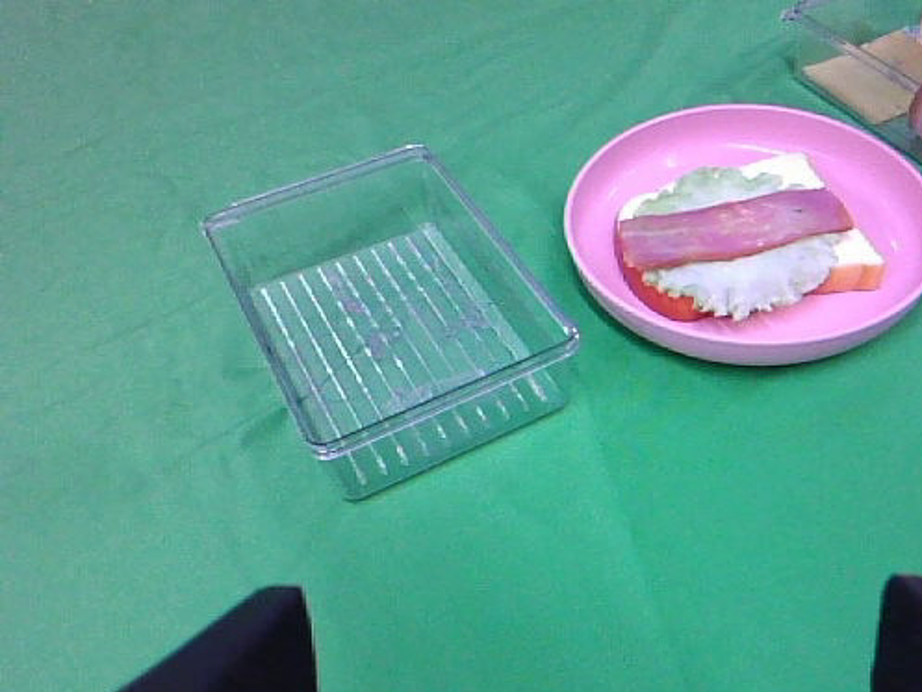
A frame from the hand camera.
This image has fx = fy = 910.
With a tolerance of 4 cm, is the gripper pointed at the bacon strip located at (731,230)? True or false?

False.

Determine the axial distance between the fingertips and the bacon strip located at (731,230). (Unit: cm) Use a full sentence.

Along where the gripper points, the separation between its tips and the bacon strip located at (731,230) is 40.2 cm.

